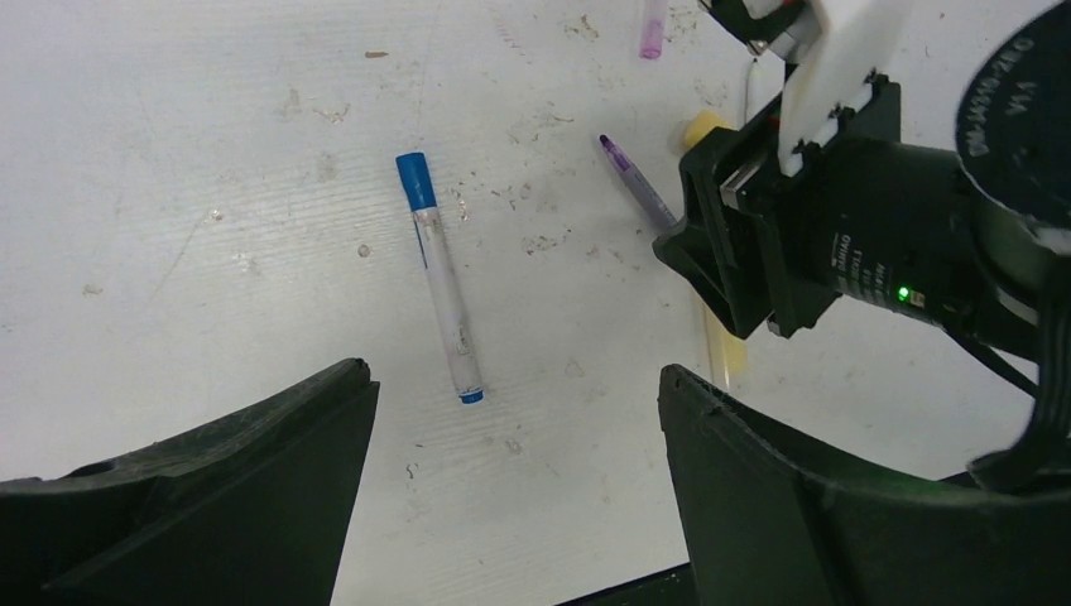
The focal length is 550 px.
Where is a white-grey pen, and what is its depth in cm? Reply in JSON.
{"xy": [445, 297], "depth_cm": 31.8}
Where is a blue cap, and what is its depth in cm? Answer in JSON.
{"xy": [416, 181], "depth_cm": 30.1}
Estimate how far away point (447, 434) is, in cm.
32.5
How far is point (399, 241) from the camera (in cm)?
31.3
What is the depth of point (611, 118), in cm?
33.7
